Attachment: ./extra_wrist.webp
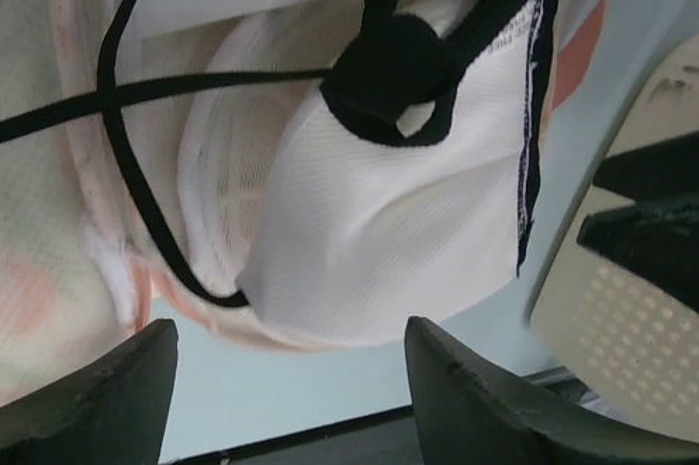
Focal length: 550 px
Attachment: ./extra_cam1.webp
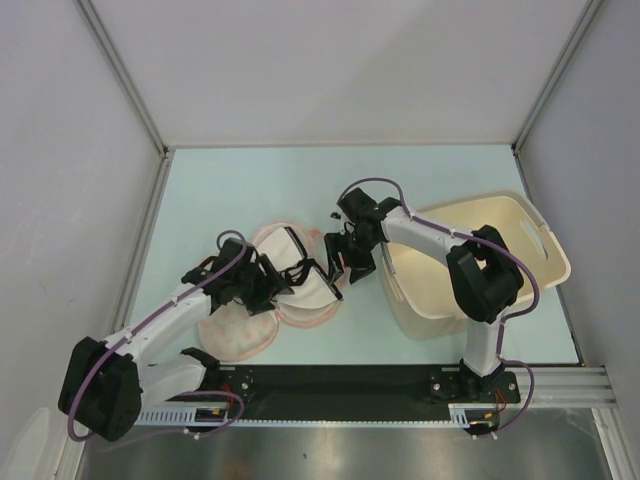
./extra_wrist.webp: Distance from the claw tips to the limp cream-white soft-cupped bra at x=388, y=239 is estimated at 4.5 cm.
